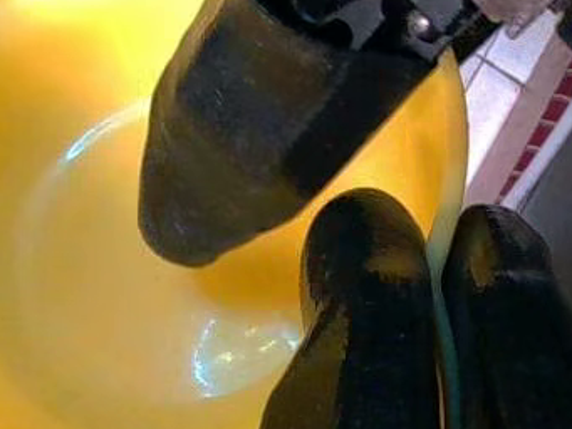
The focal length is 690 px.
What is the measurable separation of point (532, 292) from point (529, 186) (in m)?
0.36

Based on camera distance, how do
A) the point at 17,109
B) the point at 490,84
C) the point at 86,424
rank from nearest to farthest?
the point at 86,424 < the point at 17,109 < the point at 490,84

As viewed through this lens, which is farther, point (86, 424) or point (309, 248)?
point (86, 424)

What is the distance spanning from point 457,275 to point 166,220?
0.277 ft

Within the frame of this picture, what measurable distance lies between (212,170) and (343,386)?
6.8 centimetres

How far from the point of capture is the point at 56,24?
6.42 inches

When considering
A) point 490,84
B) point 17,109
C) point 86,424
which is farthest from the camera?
point 490,84

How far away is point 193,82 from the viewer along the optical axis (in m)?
0.10

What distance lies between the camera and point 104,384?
0.15m

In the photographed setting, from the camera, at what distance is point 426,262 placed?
81 millimetres

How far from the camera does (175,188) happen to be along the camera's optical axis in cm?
14.2

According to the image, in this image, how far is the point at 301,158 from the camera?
9.8 centimetres

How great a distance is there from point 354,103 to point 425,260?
2.3cm

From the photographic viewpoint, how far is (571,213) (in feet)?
1.34

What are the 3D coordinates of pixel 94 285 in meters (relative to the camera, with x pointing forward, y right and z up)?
(0.160, -0.042, -0.016)

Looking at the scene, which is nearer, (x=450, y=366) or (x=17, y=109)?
(x=450, y=366)

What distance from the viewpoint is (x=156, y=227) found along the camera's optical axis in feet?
0.51

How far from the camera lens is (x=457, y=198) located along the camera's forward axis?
0.09 meters

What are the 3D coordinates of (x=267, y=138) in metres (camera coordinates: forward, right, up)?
(0.098, -0.002, 0.011)

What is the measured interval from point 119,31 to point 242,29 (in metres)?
0.08

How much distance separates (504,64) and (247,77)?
45.6 cm

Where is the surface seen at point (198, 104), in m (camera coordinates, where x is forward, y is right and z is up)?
(0.107, -0.013, 0.017)

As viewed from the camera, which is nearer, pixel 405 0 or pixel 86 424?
pixel 405 0
